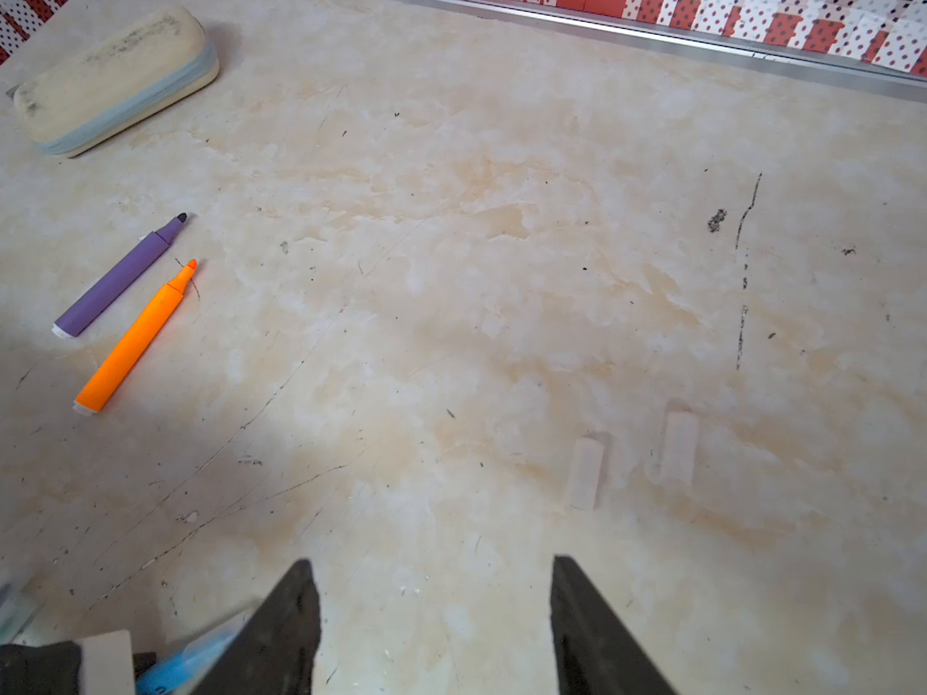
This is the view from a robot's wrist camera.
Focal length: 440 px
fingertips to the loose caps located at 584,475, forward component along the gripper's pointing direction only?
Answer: 0.133 meters more.
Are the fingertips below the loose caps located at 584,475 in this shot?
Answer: Yes.
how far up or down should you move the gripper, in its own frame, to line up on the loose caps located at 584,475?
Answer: Move 0.091 meters down.
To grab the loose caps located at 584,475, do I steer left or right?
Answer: right
